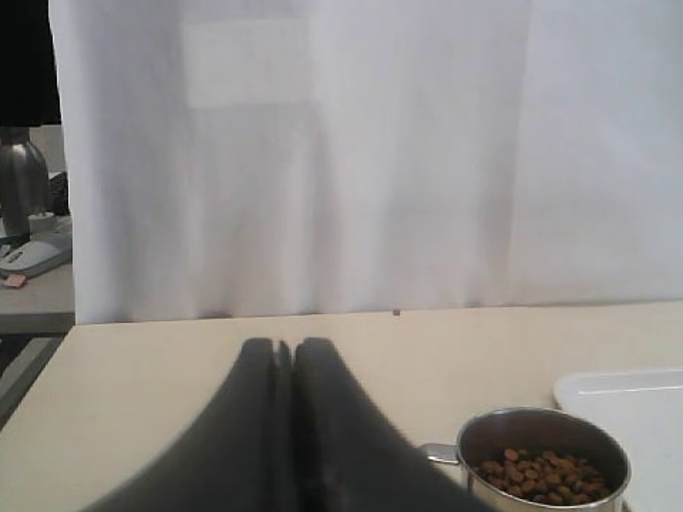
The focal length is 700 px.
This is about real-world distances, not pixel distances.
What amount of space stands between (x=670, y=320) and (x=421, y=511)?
0.68m

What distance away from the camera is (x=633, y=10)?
61.8 cm

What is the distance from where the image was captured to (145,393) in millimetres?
568

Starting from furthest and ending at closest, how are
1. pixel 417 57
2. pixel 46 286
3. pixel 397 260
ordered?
pixel 46 286 → pixel 397 260 → pixel 417 57

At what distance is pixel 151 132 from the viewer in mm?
626

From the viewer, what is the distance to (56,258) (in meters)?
0.95

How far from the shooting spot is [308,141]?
2.084ft

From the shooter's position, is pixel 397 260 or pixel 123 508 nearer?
pixel 123 508

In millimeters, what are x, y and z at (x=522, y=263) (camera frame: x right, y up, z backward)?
(175, -7, -695)

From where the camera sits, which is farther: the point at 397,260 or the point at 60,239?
the point at 60,239

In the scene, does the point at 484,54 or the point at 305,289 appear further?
the point at 305,289

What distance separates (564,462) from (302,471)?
1.069ft

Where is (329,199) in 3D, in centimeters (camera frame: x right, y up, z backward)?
(-1.1, 5.3, -65.8)

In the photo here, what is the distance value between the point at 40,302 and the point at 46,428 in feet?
1.17

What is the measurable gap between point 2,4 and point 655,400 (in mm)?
858

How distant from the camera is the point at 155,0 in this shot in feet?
1.93

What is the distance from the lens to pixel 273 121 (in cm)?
62.7

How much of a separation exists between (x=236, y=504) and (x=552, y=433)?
363 millimetres

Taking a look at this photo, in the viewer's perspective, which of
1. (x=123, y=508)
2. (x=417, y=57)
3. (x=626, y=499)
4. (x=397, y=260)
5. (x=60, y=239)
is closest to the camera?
(x=123, y=508)

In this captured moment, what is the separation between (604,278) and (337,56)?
13.31 inches

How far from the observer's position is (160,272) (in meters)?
0.68

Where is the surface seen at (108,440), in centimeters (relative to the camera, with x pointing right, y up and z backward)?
(-17.0, -13.4, -50.9)

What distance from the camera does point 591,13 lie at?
615 mm
